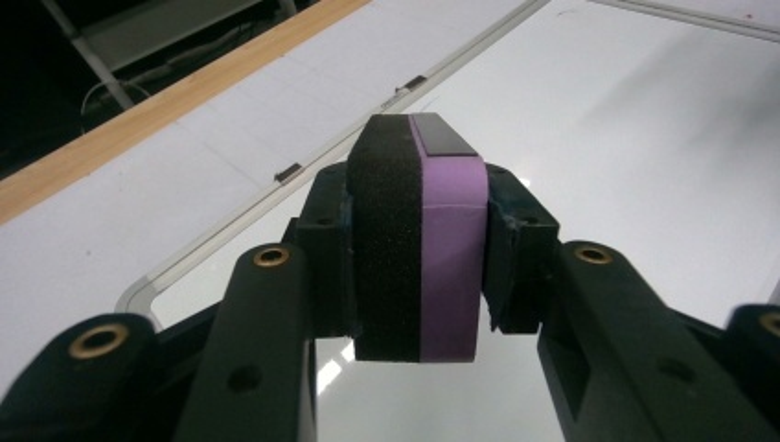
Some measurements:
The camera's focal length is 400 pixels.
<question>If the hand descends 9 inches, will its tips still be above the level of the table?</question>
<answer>no</answer>
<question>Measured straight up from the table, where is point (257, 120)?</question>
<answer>0.0 inches</answer>
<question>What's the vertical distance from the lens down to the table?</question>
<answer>7.5 inches</answer>
